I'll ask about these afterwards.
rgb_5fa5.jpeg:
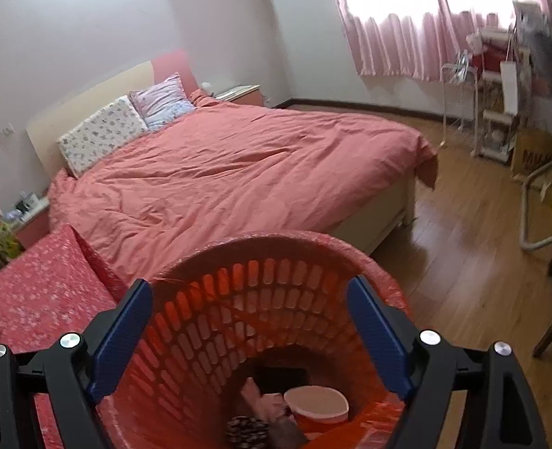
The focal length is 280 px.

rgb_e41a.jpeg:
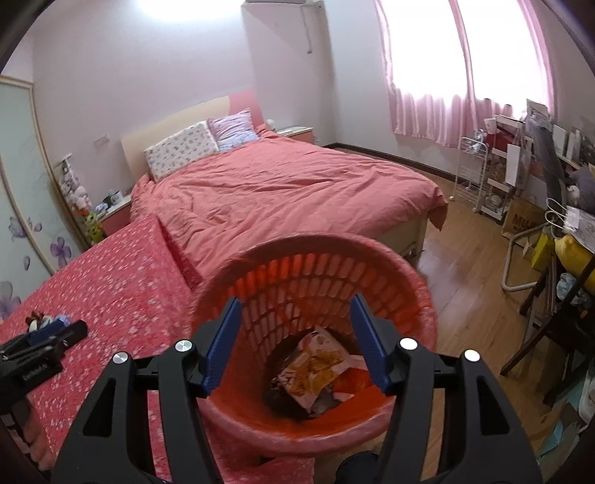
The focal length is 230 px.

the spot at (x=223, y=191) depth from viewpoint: 1158 millimetres
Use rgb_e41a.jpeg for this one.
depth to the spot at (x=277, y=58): 1972 millimetres
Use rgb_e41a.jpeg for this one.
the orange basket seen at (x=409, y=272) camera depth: 227 millimetres
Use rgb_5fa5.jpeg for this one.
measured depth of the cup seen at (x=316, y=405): 292 millimetres
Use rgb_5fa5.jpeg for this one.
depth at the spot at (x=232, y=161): 1071 millimetres
